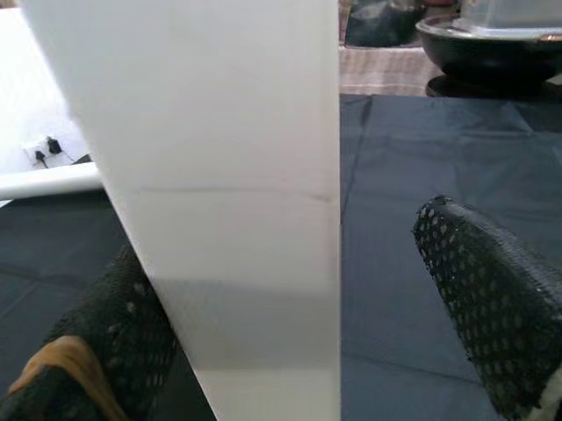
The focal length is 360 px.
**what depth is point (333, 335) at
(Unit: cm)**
7.9 centimetres.

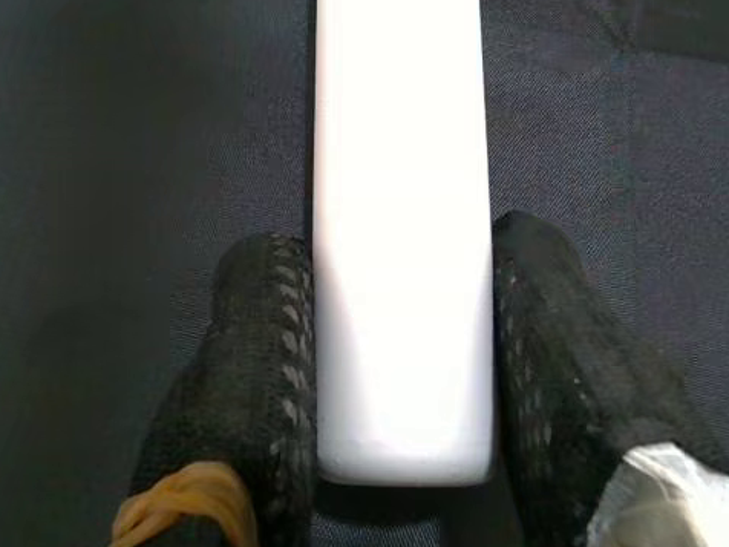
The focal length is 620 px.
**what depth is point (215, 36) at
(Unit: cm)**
13.1 centimetres.

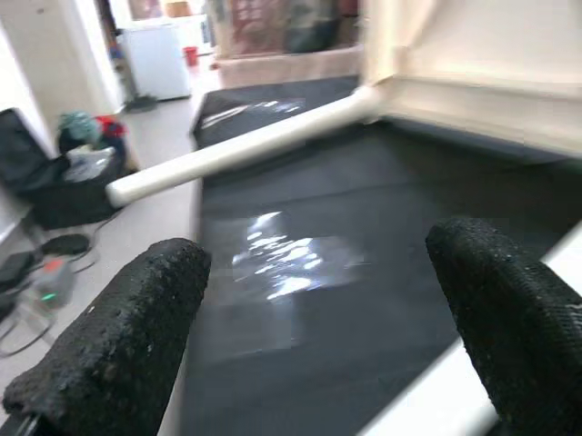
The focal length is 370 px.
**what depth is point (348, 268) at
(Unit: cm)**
26.2 centimetres.

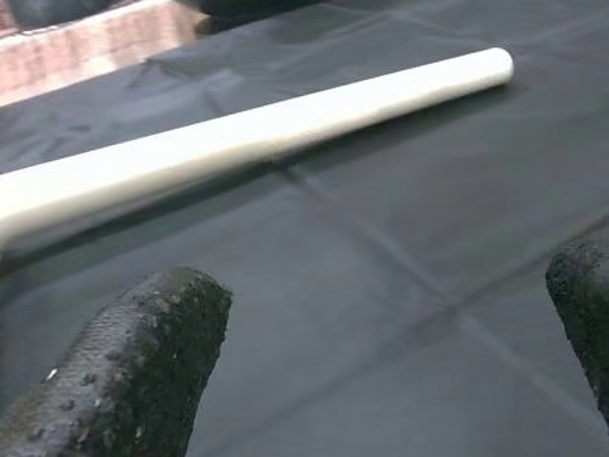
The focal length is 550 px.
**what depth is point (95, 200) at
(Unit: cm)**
34.8 centimetres.

